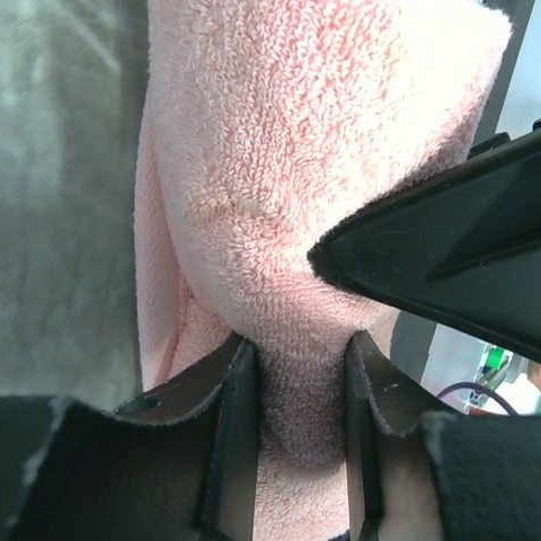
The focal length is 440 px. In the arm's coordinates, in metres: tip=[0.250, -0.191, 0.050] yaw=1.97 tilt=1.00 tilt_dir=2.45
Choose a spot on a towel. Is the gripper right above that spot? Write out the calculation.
Towel: pixel (293, 112)
Spot straight below the gripper: (214, 285)
Error right in the picture ≈ -0.018 m, ignoring height (the point only appears right of the landing spot because of the viewpoint)
Error up in the picture ≈ 0.071 m
Picture right, in the arm's axes = (cos(yaw), sin(yaw)) = (cos(1.97), sin(1.97)) = (-0.389, 0.921)
Picture up, in the arm's axes = (-sin(yaw), cos(yaw)) = (-0.921, -0.389)
Move = error right × picture right + error up × picture up = -0.018 × (-0.389, 0.921) + 0.071 × (-0.921, -0.389) = (-0.058, -0.044) m
Target = tip + move = (0.250, -0.191) + (-0.058, -0.044) = (0.192, -0.235) m
Length of the move = √((-0.058)² + (-0.044)²) = 0.073 m
Lined up (within 0.02 m)? 0.073 ≥ 0.02, so no
